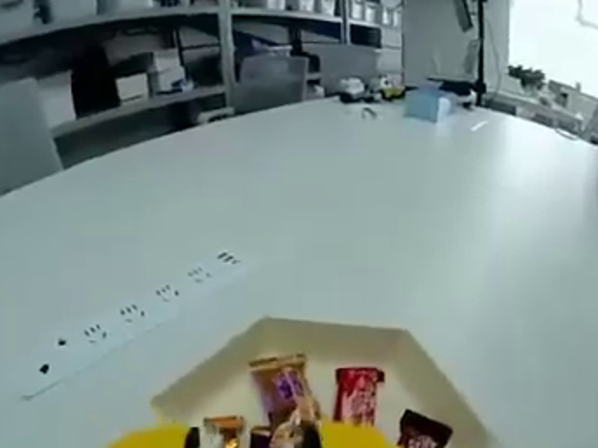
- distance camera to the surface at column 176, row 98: 2.1 meters
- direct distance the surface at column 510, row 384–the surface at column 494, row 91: 3.4 meters
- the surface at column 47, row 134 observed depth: 0.7 meters
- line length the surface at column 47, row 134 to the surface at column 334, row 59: 2.3 meters
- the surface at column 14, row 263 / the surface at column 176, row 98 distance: 1.9 meters
